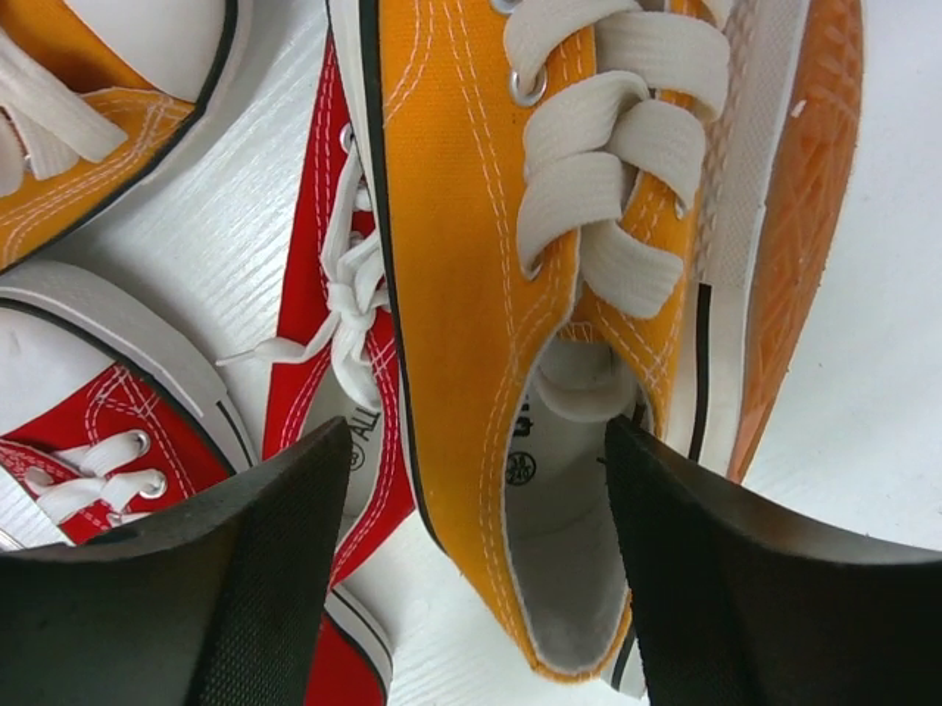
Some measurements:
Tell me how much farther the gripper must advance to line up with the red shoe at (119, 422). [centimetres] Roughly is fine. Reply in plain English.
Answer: About 3 cm.
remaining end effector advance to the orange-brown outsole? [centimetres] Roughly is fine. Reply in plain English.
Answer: I'd say 5 cm.
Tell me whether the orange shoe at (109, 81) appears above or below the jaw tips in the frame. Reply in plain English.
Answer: In the frame, the orange shoe at (109, 81) is above the jaw tips.
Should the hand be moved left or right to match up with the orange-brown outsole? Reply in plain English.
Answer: The answer is right.
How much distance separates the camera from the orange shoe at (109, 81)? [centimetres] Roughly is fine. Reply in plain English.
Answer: Roughly 16 cm.
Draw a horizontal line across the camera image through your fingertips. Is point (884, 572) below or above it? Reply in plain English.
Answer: In the camera image, point (884, 572) is below the fingertips.
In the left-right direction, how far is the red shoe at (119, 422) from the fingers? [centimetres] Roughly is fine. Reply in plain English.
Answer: Close to 12 cm left.
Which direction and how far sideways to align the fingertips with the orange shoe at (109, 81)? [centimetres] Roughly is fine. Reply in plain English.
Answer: Maybe 10 cm left.
